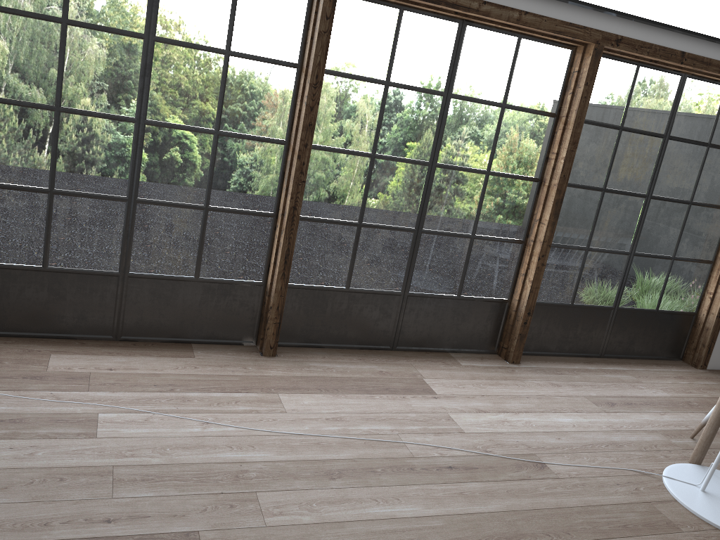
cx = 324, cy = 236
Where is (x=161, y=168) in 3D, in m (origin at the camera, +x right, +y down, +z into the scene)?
(-0.90, -0.38, 3.42)

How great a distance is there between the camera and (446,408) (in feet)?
11.5

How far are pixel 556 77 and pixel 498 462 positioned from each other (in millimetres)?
2420

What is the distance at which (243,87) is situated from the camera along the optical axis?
3.43 m

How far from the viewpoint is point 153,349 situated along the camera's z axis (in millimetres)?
3570

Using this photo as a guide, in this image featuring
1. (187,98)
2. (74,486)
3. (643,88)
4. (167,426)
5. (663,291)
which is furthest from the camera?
(663,291)

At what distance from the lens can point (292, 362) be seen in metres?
3.73

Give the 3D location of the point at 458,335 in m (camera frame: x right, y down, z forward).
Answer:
(0.94, 0.69, 4.32)

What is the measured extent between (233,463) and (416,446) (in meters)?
0.93

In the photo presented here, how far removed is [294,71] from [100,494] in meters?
2.32

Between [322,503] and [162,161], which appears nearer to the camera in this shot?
[322,503]

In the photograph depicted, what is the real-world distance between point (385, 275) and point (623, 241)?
187 cm

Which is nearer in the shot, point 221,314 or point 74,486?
point 74,486

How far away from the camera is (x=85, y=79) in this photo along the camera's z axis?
3185 mm

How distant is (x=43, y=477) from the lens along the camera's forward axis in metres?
2.36

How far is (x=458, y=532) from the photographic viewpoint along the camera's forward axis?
2.47 m

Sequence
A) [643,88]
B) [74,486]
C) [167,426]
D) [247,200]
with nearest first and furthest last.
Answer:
[74,486], [167,426], [247,200], [643,88]

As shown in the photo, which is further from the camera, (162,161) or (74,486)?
(162,161)

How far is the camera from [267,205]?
12.0ft

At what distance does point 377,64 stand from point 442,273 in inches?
56.4

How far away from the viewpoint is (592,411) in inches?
149

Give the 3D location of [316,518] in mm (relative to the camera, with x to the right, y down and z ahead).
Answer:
(-25, 1089, 2401)

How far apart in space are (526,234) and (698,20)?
6.02 feet
